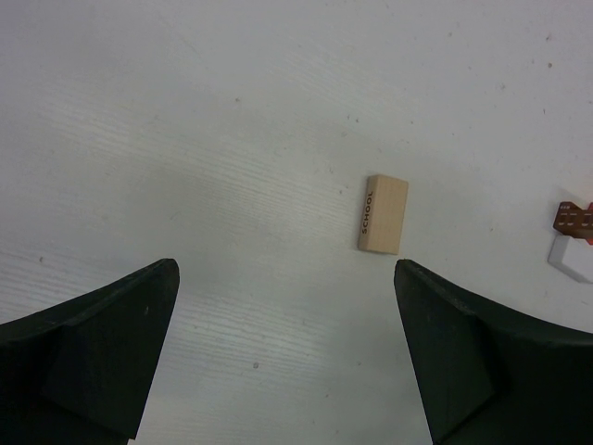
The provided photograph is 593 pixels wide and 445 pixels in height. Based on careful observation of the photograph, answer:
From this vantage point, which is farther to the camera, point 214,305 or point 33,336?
point 214,305

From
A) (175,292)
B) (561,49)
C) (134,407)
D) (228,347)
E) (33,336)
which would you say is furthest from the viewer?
(561,49)

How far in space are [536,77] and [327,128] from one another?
24.0 centimetres

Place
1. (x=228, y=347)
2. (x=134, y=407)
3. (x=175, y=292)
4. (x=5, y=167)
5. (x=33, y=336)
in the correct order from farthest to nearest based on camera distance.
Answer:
(x=228, y=347) > (x=5, y=167) > (x=175, y=292) > (x=134, y=407) > (x=33, y=336)

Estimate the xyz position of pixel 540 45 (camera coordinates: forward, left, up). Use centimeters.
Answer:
(35.6, -23.7, 17.9)

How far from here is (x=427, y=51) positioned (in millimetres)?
307

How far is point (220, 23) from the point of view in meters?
0.246

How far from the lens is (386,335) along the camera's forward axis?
0.297 meters

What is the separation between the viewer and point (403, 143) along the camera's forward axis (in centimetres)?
30.0

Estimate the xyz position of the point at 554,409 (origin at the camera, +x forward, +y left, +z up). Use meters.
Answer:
(0.060, -0.042, -0.031)

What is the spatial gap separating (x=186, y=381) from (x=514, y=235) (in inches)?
12.52

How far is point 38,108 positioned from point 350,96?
0.208 metres

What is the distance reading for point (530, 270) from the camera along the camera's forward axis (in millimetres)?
357

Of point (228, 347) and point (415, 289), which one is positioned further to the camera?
point (228, 347)

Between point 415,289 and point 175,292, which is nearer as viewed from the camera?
point 415,289

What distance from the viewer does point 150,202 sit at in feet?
0.761

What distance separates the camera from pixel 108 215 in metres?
0.223

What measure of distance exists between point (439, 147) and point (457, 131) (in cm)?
2.5

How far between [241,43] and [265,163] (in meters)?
0.085

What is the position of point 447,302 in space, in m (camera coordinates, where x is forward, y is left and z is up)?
(0.097, -0.039, -0.021)

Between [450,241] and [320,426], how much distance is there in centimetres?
18.9

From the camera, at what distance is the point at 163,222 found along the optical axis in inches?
9.25

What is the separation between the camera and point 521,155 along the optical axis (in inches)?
13.74
